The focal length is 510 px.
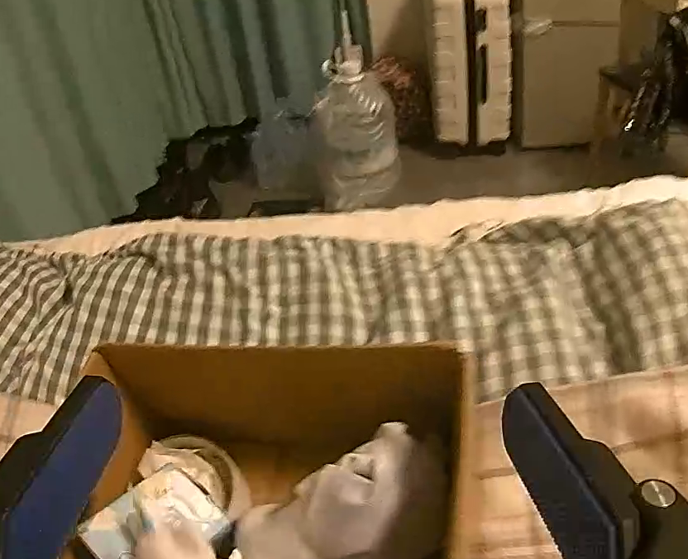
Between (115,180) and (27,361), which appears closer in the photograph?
(27,361)

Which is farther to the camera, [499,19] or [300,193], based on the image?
[300,193]

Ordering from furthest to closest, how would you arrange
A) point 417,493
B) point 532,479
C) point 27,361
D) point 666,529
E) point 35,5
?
point 35,5
point 27,361
point 417,493
point 532,479
point 666,529

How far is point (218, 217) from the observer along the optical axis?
67.28 inches

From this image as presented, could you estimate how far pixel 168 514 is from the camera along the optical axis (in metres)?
0.241

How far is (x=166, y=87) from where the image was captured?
2.011 metres

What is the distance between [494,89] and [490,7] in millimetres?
297

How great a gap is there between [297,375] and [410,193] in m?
1.476

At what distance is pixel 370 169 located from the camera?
63.33 inches

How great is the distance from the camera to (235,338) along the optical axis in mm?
399

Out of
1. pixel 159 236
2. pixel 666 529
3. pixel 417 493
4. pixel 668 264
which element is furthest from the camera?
pixel 159 236

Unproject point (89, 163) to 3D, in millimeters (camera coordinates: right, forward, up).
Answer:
(-801, 1439, 359)

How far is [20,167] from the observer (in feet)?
3.566

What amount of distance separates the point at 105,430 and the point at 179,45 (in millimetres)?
2200

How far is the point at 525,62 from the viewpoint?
62.51 inches

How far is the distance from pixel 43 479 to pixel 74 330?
0.383 metres

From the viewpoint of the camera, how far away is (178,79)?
2.004 m

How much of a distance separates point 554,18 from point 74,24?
1.595 meters

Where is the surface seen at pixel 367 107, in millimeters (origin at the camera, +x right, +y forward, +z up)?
(75, 1493, 523)

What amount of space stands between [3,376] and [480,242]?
1.480 ft

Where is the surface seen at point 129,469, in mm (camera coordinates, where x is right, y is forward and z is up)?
(-140, 303, -129)

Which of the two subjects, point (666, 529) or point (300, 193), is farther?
point (300, 193)

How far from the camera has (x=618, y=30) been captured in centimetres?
148.9
